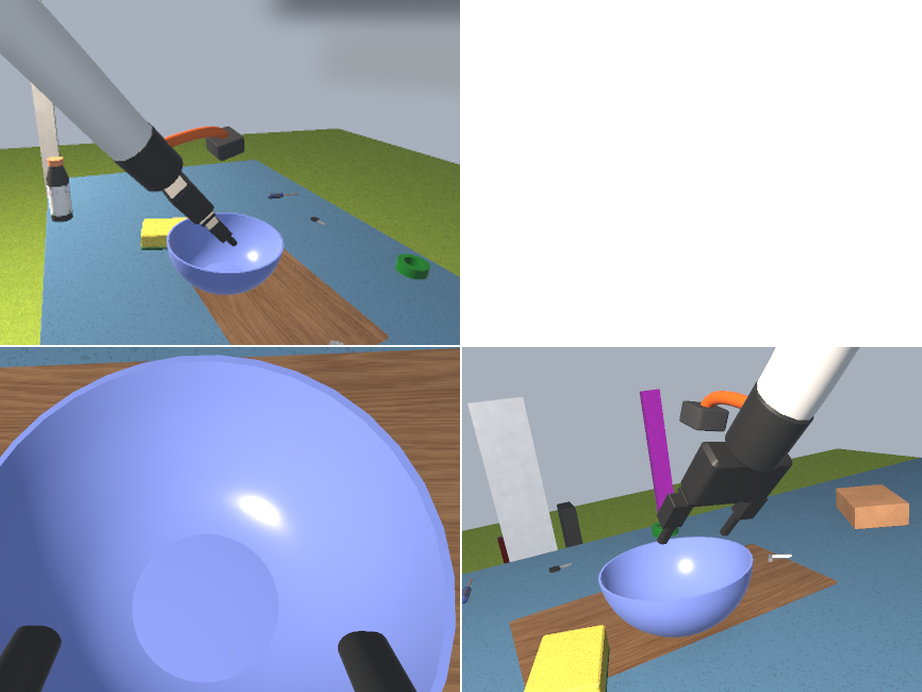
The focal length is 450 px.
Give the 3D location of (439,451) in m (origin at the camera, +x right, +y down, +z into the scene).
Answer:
(0.108, -0.035, 0.250)

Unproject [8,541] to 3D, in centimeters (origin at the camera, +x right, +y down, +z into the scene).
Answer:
(-10.3, 1.0, 20.2)

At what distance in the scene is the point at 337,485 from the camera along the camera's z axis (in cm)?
20.8

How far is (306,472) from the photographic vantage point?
0.714ft

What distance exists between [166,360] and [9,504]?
9.5 cm

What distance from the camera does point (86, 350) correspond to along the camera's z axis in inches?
11.78

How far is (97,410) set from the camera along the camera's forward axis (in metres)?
0.206

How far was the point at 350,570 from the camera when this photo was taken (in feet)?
0.688

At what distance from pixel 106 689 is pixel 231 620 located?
71 millimetres

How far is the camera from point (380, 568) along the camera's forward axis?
0.195 metres

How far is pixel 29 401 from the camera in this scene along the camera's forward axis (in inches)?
11.48

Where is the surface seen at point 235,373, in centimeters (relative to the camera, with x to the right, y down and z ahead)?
(0.2, -6.1, 19.6)

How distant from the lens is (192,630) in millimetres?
230

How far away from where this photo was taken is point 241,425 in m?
0.219
